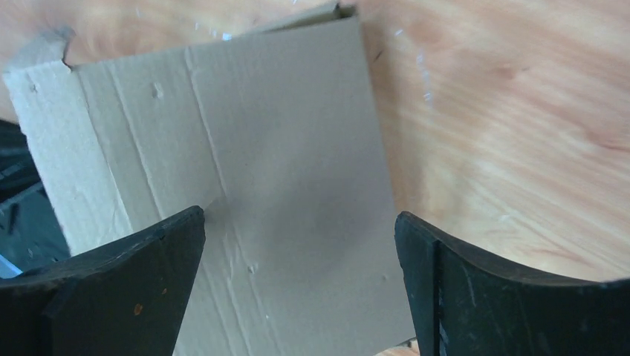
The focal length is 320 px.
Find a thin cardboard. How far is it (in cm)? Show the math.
Position in the image: (223, 126)
Endpoints: (58, 216), (385, 168)
Span in the image = sqrt((385 - 58)**2 + (216 - 168)**2) = 331 px
True span ~ 16.2 cm
Depth = focal length * true span / span in the image = 320 * 16.2 / 331 = 15.7 cm
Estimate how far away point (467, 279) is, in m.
0.08
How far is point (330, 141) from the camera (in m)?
0.17
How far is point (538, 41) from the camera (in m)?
0.16
